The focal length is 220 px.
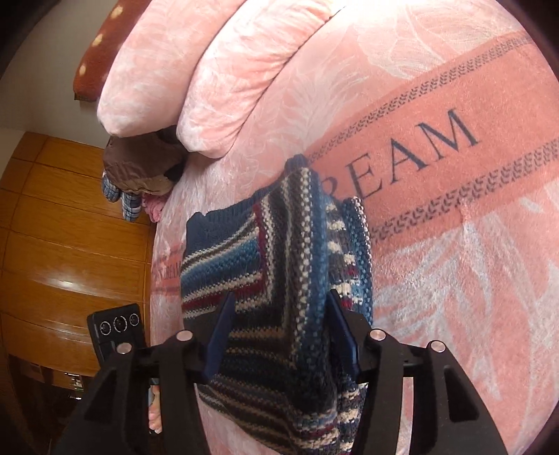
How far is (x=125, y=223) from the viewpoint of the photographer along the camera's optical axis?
177.5 cm

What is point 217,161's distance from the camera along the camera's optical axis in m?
0.45

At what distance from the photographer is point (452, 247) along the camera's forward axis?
0.361 ft

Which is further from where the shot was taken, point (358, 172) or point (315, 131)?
point (315, 131)

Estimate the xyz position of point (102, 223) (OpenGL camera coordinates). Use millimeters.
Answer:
(-1782, 152, -1576)

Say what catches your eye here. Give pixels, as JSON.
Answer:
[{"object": "wooden cabinet", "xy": [63, 245]}]

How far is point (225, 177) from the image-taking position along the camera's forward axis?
1.322 feet

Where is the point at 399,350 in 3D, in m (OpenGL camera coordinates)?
(0.045, -0.042, -0.063)

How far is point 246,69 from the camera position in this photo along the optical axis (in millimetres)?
297

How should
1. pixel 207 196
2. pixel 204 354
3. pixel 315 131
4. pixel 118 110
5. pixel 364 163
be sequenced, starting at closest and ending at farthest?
pixel 204 354 < pixel 364 163 < pixel 315 131 < pixel 118 110 < pixel 207 196

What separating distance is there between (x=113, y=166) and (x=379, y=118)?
939 mm

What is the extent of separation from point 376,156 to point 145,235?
7.562 ft

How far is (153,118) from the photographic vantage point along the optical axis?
33.7 cm

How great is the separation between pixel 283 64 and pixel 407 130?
1.080 ft

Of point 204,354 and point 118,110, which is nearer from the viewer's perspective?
point 204,354

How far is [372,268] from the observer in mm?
155

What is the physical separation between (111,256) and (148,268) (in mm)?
420

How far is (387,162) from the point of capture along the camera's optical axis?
15.8cm
